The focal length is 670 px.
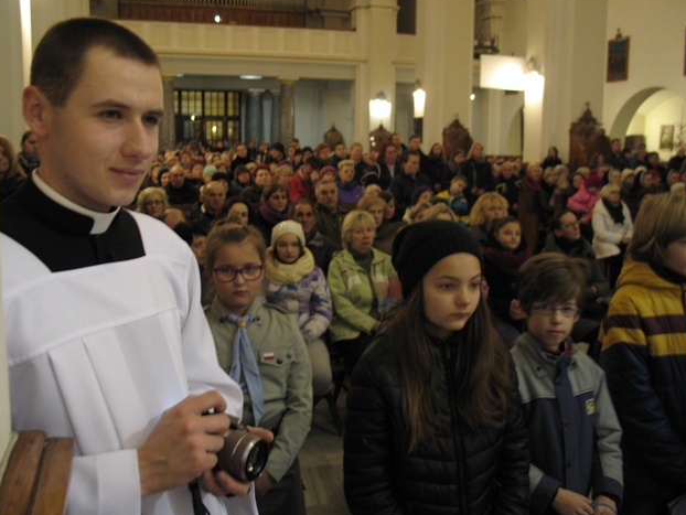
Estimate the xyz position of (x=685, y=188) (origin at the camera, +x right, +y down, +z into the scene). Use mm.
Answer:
(4067, -825, 7961)

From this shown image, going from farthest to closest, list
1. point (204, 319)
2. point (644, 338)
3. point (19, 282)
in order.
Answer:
point (644, 338), point (204, 319), point (19, 282)

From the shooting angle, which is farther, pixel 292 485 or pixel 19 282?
pixel 292 485

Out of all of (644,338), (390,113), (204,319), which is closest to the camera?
(204,319)

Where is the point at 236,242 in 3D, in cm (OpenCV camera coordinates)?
(-42, -6, 263)

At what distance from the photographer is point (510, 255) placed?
4416 mm

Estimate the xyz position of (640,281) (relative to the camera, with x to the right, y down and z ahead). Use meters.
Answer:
(1.12, 0.09, 2.53)

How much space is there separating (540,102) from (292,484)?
10.9 m

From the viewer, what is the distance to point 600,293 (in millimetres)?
4962

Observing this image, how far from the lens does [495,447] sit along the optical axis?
2.04 m

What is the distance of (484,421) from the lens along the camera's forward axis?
1.98 m

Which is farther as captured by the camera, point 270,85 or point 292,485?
point 270,85

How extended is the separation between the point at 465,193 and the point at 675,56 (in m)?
12.2

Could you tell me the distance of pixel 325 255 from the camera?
5028 mm

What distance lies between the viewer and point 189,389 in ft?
4.50

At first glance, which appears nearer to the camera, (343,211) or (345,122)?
(343,211)

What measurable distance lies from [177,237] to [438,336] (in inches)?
38.4

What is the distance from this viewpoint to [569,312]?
2485 millimetres

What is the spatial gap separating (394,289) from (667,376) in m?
2.27

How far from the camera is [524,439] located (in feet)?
6.94

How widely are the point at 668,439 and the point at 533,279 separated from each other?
2.45 ft

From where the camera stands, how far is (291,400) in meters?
2.72

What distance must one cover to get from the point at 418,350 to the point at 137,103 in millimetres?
1151
